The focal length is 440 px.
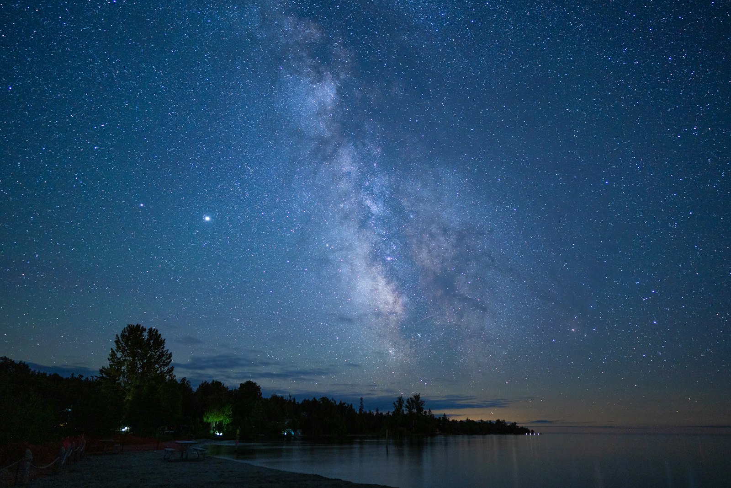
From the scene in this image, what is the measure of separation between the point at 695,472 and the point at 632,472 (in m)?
7.03

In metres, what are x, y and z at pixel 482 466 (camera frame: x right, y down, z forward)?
(13.71, 26.04, 51.22)

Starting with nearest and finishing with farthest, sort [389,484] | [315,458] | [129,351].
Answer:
1. [389,484]
2. [315,458]
3. [129,351]

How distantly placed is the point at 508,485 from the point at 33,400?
132 ft

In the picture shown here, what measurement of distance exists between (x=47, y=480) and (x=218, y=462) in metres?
16.6

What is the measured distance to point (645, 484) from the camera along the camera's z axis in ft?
119

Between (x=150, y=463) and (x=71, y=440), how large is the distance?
624 cm

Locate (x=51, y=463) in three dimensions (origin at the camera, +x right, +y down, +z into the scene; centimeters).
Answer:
(-1603, 1119, 2238)

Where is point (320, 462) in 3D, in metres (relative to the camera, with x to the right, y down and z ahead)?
(-4.85, 23.51, 47.22)

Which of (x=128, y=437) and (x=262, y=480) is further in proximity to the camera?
(x=128, y=437)

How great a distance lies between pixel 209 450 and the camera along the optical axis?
58.4 metres

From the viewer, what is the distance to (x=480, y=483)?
35.3 meters

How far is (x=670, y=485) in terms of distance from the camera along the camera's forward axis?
3556 cm

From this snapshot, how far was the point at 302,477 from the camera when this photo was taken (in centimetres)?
2711

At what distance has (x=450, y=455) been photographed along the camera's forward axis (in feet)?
235

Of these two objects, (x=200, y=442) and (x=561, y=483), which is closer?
(x=561, y=483)

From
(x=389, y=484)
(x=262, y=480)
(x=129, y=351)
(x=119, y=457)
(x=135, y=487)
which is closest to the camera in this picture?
(x=135, y=487)

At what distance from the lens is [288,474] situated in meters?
28.7

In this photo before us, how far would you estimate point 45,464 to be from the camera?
81.8ft

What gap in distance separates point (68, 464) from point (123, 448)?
17445 mm

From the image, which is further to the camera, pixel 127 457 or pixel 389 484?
pixel 127 457

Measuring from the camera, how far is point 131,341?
7769cm

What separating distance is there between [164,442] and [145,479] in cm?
4212
